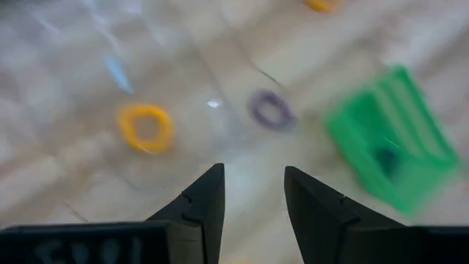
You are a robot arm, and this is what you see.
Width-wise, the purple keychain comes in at 57 mm.
